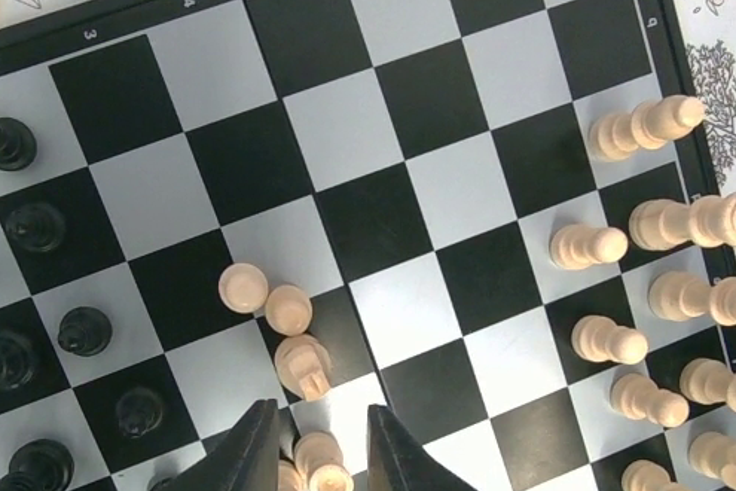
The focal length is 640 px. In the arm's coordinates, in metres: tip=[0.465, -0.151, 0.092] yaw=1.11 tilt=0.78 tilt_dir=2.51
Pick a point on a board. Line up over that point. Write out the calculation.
Board: at (315, 124)
Where the gripper would land: (308, 391)
Error right in the picture ≈ 0.007 m
Error up in the picture ≈ 0.080 m
Picture right, in the arm's axes = (cos(yaw), sin(yaw)) = (cos(1.11), sin(1.11)) = (0.445, 0.896)
Picture up, in the arm's axes = (-sin(yaw), cos(yaw)) = (-0.896, 0.445)
Move = error right × picture right + error up × picture up = 0.007 × (0.445, 0.896) + 0.080 × (-0.896, 0.445) = (-0.069, 0.042) m
Goal = tip + move = (0.465, -0.151) + (-0.069, 0.042) = (0.396, -0.109) m
Distance to move = √((-0.069)² + 0.042²) = 0.081 m
Lined up to begin with (within 0.02 m)? 0.081 ≥ 0.02, so no
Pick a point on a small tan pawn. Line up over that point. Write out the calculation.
Small tan pawn: at (649, 485)
Where the gripper would land: (308, 391)
Error right in the picture ≈ 0.127 m
Error up in the picture ≈ -0.043 m
Picture right, in the arm's axes = (cos(yaw), sin(yaw)) = (cos(1.11), sin(1.11)) = (0.445, 0.896)
Picture up, in the arm's axes = (-sin(yaw), cos(yaw)) = (-0.896, 0.445)
Move = error right × picture right + error up × picture up = 0.127 × (0.445, 0.896) + (-0.043) × (-0.896, 0.445) = (0.095, 0.095) m
Goal = tip + move = (0.465, -0.151) + (0.095, 0.095) = (0.560, -0.056) m
Distance to move = √(0.095² + 0.095²) = 0.134 m
Lined up to begin with (within 0.02 m)? 0.134 ≥ 0.02, so no
